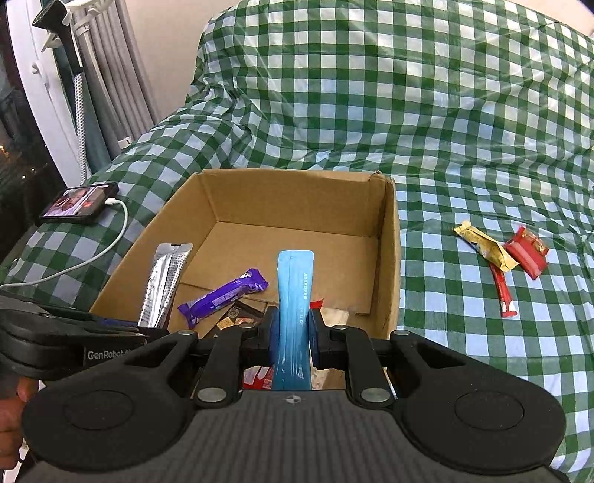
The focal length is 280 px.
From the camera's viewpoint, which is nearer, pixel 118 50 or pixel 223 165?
pixel 223 165

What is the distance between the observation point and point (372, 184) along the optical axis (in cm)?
31.7

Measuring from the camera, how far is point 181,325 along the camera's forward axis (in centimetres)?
31.3

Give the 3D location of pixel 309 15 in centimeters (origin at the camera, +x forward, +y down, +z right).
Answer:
(42.9, -48.7, 3.1)

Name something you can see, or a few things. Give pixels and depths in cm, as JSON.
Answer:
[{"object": "green checked cloth", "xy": [445, 111], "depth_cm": 44.8}, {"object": "blue sachet", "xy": [294, 297], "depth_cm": 14.4}]

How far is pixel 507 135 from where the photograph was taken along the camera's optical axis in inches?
16.46

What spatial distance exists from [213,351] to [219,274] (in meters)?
0.297

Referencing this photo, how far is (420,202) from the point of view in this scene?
454 millimetres

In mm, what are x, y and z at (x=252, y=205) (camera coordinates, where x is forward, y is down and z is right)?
(397, -63, -61)

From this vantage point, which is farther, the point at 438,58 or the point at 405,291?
the point at 438,58

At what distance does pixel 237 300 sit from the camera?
327 mm

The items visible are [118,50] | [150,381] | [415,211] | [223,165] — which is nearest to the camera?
[150,381]

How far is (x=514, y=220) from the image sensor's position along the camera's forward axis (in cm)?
38.1

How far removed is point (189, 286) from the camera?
13.93 inches

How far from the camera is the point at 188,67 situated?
0.721 meters

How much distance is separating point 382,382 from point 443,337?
0.279 m

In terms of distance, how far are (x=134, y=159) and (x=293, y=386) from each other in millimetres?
436

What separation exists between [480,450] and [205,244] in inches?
16.24
